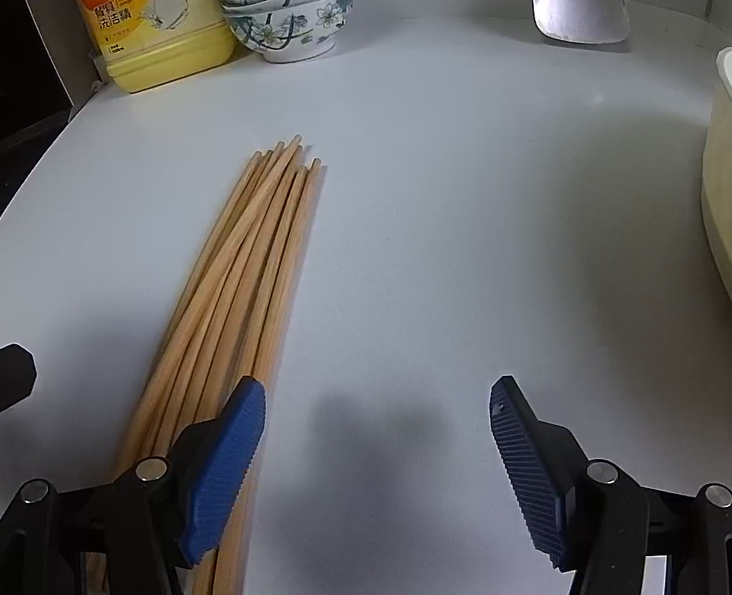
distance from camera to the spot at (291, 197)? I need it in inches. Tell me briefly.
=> 8.4 inches from the camera.
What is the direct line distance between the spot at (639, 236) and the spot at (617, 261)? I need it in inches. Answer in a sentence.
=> That's roughly 1.0 inches.
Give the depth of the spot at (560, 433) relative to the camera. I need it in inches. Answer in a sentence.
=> It's about 3.4 inches away.
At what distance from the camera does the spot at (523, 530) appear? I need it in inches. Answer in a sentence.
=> Its depth is about 4.5 inches.
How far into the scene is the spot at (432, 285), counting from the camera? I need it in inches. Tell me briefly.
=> 6.9 inches from the camera.
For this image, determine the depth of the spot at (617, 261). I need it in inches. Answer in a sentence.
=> I'd say 6.7 inches.
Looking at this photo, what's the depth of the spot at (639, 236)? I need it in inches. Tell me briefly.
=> Depth: 7.0 inches.
